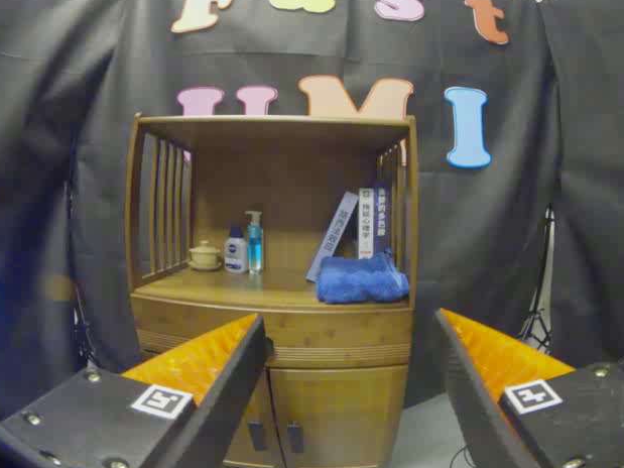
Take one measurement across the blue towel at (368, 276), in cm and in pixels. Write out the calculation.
True size ≈ 16.0 cm
Endpoints: (318, 278), (404, 275)
Size in pixels = √((404 − 318)² + (278 − 275)²) = 86 px
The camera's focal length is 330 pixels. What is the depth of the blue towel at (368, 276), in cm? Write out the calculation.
Distance = focal length × true size / size in pixels = 330 × 16.0 / 86 = 61.4 cm
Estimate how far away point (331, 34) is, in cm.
99.3
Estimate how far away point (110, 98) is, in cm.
82.2
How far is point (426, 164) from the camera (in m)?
1.021
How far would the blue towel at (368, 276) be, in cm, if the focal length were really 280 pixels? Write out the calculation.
Distance = focal length × true size / size in pixels = 280 × 16.0 / 86 = 52.1 cm
